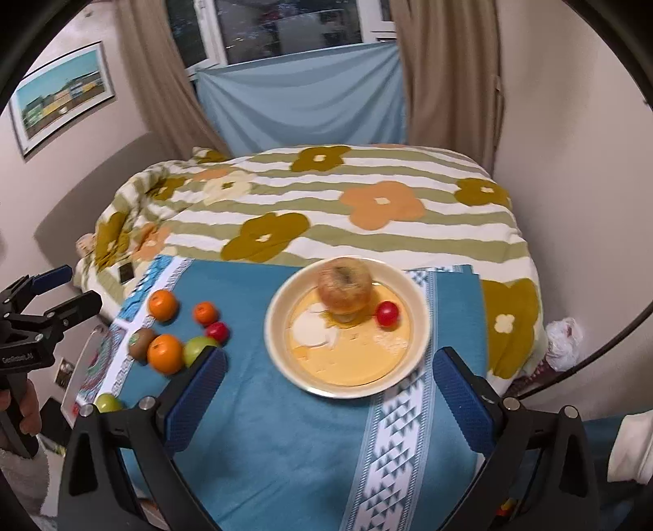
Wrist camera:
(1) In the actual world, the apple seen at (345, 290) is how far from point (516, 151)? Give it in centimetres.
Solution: ~112.8 cm
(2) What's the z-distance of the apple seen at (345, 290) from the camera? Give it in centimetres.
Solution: It's roughly 28.6 cm from the lens.
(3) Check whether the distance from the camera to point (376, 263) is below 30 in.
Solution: yes
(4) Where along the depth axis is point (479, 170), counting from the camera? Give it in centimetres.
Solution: 91.1 cm.
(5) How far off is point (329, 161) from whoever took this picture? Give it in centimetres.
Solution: I'd estimate 104.4 cm.
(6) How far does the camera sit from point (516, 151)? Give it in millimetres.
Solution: 772 mm or so.
